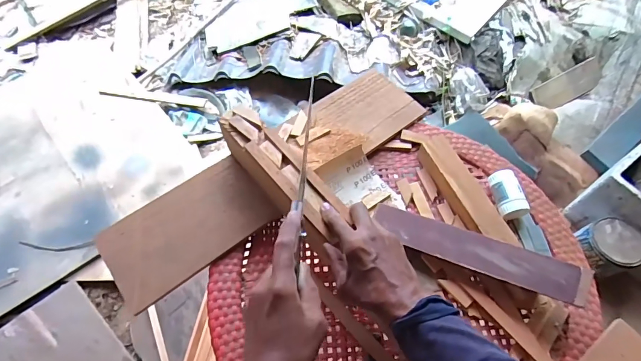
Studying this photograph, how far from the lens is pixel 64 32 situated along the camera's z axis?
2052 mm

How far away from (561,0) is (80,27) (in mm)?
2393

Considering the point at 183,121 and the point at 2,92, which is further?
the point at 2,92

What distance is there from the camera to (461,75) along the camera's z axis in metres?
1.508

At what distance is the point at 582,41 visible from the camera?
1.694 meters

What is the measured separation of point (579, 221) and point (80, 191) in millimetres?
1760

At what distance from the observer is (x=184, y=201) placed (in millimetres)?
655

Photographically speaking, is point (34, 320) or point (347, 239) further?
point (34, 320)

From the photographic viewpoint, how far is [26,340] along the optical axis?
110.8 cm

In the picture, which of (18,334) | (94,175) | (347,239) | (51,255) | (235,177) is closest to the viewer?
(347,239)

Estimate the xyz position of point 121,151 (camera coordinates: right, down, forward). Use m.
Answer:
(-0.737, -0.109, 1.438)

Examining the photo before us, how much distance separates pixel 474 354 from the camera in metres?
0.360

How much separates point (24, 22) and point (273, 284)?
8.200 feet

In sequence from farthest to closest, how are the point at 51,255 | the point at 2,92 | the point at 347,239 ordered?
the point at 2,92 → the point at 51,255 → the point at 347,239

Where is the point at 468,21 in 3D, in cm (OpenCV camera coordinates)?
(58.8, -63.4, 154.6)

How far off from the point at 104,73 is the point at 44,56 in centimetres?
49.1

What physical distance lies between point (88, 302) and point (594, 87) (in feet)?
6.891

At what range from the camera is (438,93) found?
4.889ft

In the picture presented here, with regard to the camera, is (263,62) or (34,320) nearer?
(34,320)

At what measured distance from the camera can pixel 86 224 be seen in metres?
1.295

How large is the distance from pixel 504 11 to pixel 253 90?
1.104m

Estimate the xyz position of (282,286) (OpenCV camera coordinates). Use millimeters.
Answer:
(-37, 102, 373)

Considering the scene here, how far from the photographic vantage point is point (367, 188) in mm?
695
